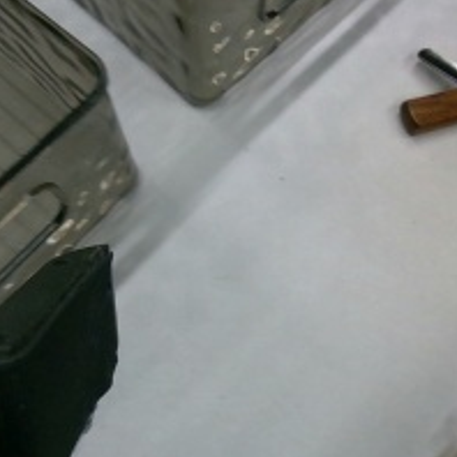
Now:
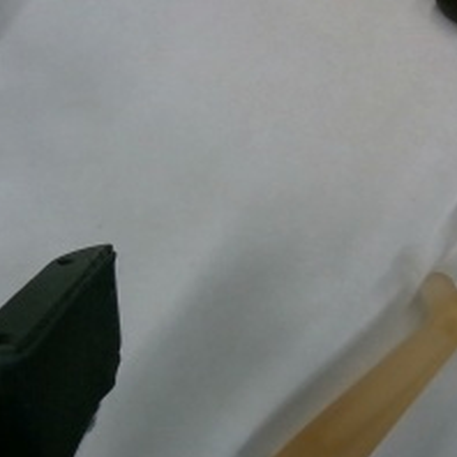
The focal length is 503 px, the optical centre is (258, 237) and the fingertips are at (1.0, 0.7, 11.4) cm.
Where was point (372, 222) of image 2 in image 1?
[429, 389]
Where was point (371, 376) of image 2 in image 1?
out of view
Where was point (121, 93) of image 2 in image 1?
[257, 274]
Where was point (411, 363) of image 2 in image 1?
out of view
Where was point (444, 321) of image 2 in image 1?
out of view
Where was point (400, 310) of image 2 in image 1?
out of view
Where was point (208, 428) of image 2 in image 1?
out of view
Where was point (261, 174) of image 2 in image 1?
[352, 344]
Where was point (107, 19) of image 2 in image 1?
[253, 221]
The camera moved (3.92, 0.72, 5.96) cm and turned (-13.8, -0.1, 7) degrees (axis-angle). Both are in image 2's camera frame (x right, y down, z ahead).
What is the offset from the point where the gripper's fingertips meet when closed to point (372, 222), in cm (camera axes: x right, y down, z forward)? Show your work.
Match in image 1: (429, 389)
Lens distortion: small
With the camera's turn undone = (429, 389) rotated by (13.8, 0.1, -7) degrees = (433, 243)
Shift in x = 433 - 372 = 61 px
Pixels from centre = 433 - 258 = 175 px
Depth = (focal length * move right - pixels from centre * move ahead) / shift = (503 * 3.92 - 175 * 5.96) / 61 = (1971.76 - 1043) / 61 = 928.76 / 61 = 15.2 cm
Right of the camera = (x - centre x) * depth / focal length = (372 - 258) * 15.2 / 503 = 3.4 cm
Down from the camera = (y - centre y) * depth / focal length = (222 - 237) * 15.2 / 503 = -0.5 cm
From the fingertips = (right, down, depth) - fingertips = (3.4, -0.5, 15.2) - (1.0, 0.7, 11.4) = (2.4, -1.2, 3.8) cm
Between the fingers? no
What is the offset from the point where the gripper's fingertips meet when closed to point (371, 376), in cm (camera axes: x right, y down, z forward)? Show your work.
Match in image 1: out of view, so can't triangulate
Depth: about 14.1 cm
Right of the camera = (x - centre x) * depth / focal length = (371 - 258) * 14.1 / 503 = 3.2 cm
Down from the camera = (y - centre y) * depth / focal length = (376 - 237) * 14.1 / 503 = 3.9 cm
From the fingertips = (right, down, depth) - fingertips = (3.2, 3.9, 14.1) - (1.0, 0.7, 11.4) = (2.2, 3.2, 2.7) cm
Between the fingers? no
